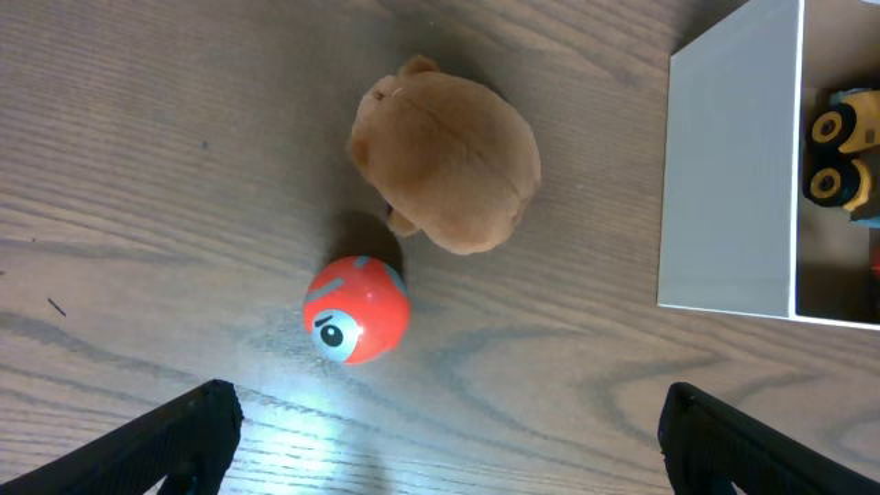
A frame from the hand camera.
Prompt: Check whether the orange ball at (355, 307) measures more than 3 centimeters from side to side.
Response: yes

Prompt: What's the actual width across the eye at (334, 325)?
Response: Something like 2.6 centimeters.

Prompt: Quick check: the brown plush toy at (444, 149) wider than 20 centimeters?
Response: no

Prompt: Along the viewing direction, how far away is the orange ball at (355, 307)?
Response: Close to 22.3 centimeters.

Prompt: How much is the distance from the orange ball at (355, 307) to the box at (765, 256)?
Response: Close to 21.1 centimeters.

